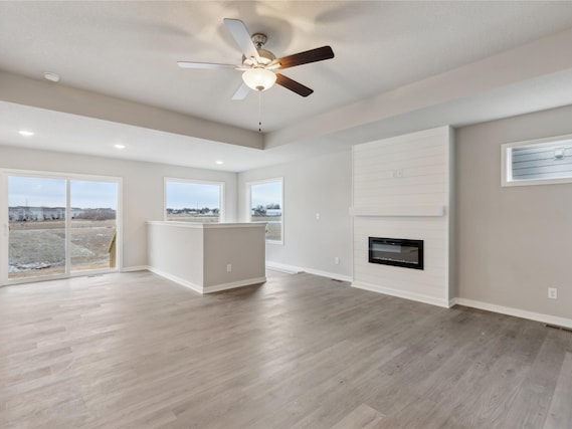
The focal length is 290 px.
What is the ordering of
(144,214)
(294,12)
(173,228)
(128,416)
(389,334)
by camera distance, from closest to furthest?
(128,416), (294,12), (389,334), (173,228), (144,214)

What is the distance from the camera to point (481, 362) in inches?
96.7

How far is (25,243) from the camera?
5590mm

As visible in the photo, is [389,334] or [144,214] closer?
[389,334]

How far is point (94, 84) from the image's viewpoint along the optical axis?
11.5 feet

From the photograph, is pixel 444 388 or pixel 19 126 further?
pixel 19 126

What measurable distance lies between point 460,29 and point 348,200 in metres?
3.41

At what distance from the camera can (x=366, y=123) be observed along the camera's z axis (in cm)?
389

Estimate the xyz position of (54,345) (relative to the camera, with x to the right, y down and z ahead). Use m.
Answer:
(-2.22, 1.26, 2.89)

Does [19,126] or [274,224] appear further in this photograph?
[274,224]

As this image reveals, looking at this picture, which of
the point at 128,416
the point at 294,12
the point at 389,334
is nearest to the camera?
the point at 128,416

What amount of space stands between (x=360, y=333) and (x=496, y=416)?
140cm

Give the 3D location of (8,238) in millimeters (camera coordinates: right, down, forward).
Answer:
(-4964, 435, 5417)

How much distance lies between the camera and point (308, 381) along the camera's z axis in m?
2.21

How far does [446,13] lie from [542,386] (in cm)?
292

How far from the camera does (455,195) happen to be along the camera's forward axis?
4.13m

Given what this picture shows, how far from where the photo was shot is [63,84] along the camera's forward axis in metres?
3.51

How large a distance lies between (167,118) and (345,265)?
3.95m

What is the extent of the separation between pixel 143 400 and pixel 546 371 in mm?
3122

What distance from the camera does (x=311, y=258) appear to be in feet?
20.6

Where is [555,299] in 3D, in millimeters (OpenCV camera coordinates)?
(3171, 1006, 3285)

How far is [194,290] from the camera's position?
4847mm

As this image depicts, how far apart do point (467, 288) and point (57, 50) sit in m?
5.50
